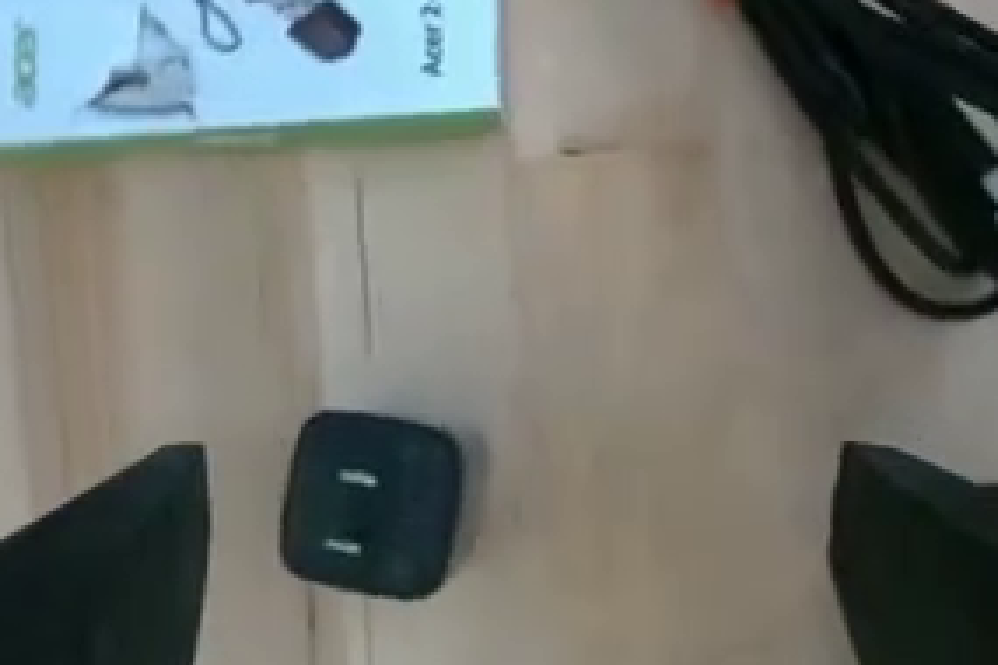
In the real world, how wide is the small black cube near <376, 484>, in centimeters? Reply in plain English.
3.1 cm

